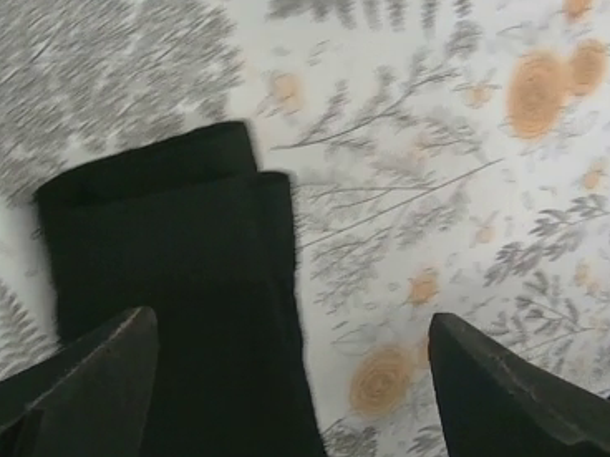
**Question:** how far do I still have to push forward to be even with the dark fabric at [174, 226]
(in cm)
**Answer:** About 7.5 cm.

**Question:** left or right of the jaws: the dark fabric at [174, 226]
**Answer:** Left.

